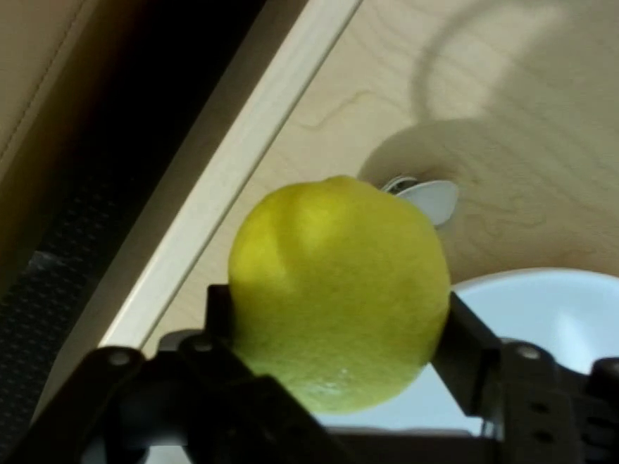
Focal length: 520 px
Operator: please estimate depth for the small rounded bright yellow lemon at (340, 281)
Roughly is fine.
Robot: 14 centimetres
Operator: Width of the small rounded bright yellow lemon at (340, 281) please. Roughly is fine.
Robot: 6 centimetres
